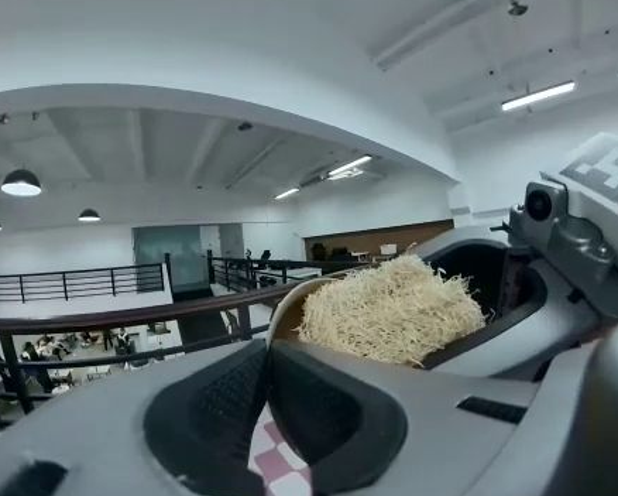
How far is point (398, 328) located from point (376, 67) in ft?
10.99

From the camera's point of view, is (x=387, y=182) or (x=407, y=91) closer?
(x=407, y=91)

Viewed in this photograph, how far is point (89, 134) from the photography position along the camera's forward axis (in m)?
2.30

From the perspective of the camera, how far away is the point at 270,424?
50.5 cm

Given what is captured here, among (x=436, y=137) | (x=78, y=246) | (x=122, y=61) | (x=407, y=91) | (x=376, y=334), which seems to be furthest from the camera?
(x=78, y=246)

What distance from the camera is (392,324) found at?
0.10 m

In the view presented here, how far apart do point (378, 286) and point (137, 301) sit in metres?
7.12

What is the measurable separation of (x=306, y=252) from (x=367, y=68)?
5.59m

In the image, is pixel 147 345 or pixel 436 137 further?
pixel 147 345

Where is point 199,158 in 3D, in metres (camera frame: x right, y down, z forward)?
(-2.582, -2.167, 4.423)

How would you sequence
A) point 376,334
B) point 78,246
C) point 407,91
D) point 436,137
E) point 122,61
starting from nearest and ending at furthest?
1. point 376,334
2. point 122,61
3. point 407,91
4. point 436,137
5. point 78,246

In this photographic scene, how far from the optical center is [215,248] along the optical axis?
6534 millimetres

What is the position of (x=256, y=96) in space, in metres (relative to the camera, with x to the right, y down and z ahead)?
(-0.309, -0.986, 1.166)

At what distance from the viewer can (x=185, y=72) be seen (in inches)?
34.19

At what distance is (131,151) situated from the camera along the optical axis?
335.1 cm

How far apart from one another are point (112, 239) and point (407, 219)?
810.4 centimetres

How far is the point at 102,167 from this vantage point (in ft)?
11.08

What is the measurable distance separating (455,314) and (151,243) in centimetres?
702.4

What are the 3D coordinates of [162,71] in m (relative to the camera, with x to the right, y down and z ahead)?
(-0.770, -1.000, 0.784)

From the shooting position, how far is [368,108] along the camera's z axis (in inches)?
80.11

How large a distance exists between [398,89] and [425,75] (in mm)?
666

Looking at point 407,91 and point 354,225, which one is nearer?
point 407,91

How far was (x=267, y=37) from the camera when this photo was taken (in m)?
1.26
